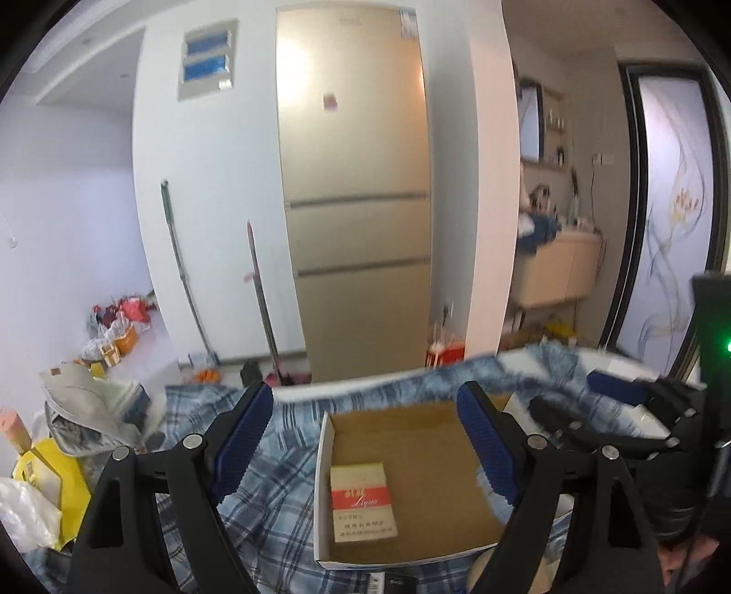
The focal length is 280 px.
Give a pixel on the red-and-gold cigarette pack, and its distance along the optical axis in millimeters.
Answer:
(363,507), 215 millimeters

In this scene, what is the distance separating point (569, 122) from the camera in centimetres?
130.4

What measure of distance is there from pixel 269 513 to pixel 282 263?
4.481 feet

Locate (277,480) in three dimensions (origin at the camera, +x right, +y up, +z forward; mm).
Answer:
(-97, -190, 257)

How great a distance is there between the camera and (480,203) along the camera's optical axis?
107.3cm

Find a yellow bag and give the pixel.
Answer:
[71, 487]

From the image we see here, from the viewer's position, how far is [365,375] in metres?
1.230

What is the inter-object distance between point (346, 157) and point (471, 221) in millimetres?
636

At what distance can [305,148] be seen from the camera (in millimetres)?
804

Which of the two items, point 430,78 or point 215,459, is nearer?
point 215,459

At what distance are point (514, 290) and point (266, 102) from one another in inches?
64.97

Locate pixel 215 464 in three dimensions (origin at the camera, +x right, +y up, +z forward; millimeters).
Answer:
(-43, -44, 63)

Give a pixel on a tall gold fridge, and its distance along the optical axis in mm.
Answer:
(357, 205), 920 mm

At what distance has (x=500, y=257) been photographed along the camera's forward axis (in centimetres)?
120.0

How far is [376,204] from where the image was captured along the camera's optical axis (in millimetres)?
930

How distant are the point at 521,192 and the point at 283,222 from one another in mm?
1201

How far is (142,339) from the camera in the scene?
6.364ft

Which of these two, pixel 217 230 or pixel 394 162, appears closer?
pixel 394 162

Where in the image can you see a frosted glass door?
[676,219]

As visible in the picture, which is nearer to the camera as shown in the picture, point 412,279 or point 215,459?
point 215,459

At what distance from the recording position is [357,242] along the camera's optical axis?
3.203 feet
